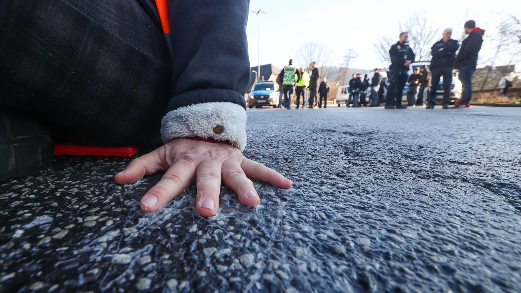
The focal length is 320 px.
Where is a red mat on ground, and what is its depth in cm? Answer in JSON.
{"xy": [93, 151], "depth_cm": 50.7}
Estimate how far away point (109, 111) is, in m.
0.47
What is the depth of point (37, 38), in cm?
39.9
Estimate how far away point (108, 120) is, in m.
0.47
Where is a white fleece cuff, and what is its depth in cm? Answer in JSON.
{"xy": [207, 123], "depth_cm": 45.6}
